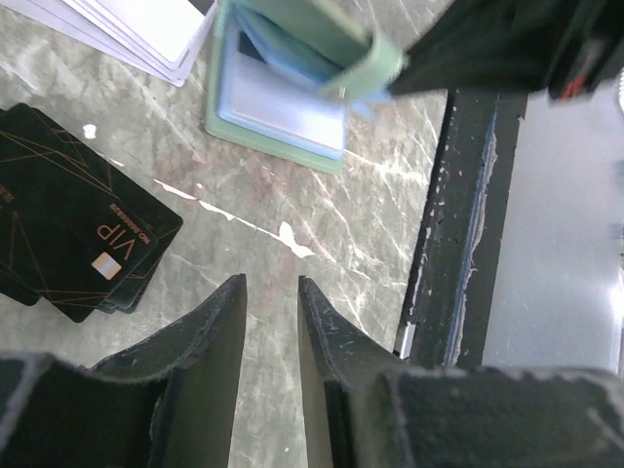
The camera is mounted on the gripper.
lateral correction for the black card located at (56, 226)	left
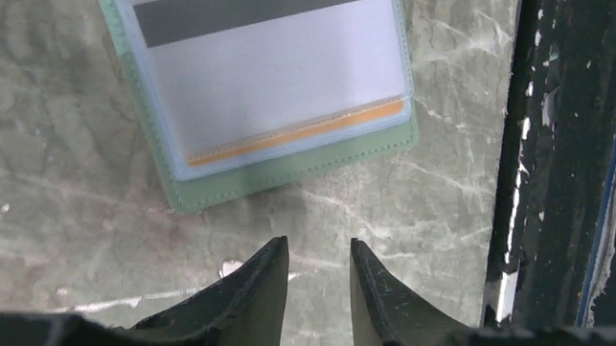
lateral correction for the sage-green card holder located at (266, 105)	left
